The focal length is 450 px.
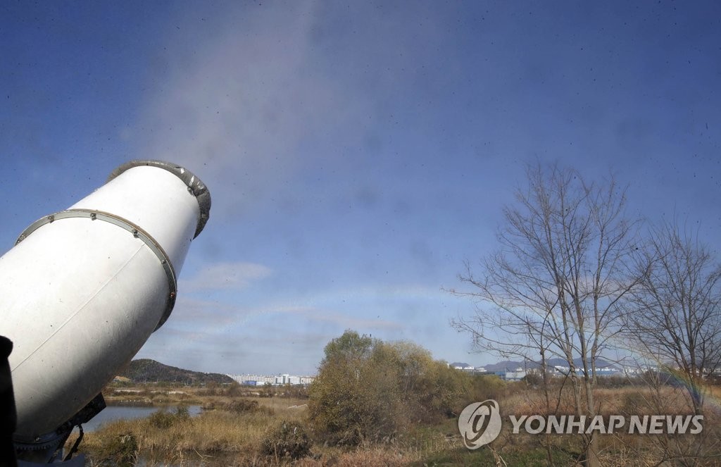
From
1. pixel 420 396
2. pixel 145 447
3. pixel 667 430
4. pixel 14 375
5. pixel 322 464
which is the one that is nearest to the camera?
pixel 14 375

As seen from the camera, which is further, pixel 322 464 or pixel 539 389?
pixel 322 464

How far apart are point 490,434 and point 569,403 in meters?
2.32

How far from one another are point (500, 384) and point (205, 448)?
2043 centimetres

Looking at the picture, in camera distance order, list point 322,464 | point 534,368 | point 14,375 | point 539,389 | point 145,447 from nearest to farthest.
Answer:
point 14,375 < point 534,368 < point 539,389 < point 322,464 < point 145,447

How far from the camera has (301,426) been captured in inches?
786

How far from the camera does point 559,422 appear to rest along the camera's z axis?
7.91 m

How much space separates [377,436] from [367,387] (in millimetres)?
2467

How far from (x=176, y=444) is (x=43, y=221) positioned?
21280 mm

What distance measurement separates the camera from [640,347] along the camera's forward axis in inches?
262

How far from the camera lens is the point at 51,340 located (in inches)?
147

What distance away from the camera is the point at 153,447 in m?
22.1

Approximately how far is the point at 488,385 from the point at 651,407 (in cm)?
2815

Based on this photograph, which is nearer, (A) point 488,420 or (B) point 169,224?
(B) point 169,224

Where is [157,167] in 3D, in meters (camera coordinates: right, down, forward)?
(-2.65, -0.86, 5.88)

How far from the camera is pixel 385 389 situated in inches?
938

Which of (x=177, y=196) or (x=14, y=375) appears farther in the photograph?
(x=177, y=196)

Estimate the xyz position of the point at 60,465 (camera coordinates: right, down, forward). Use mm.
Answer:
(-2529, 1951, 3791)

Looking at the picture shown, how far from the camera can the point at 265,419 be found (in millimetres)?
33500

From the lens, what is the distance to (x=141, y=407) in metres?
46.2

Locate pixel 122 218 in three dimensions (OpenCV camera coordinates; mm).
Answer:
(-2480, -154, 4684)

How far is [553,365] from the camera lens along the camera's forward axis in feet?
23.9

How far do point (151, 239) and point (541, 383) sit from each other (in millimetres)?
8058
